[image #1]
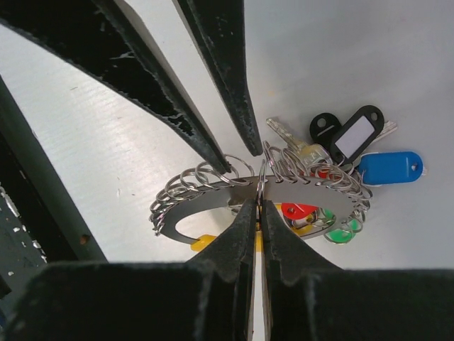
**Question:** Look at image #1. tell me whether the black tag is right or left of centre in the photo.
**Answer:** Right

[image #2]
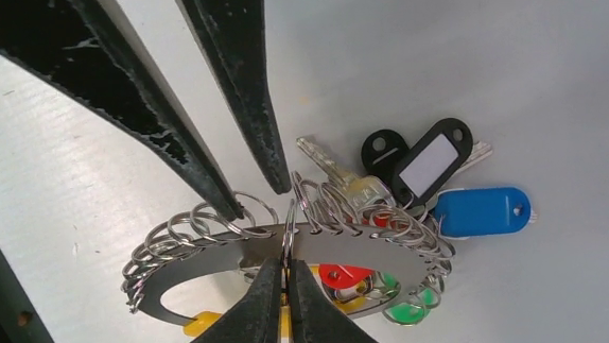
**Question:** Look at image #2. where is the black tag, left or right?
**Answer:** Right

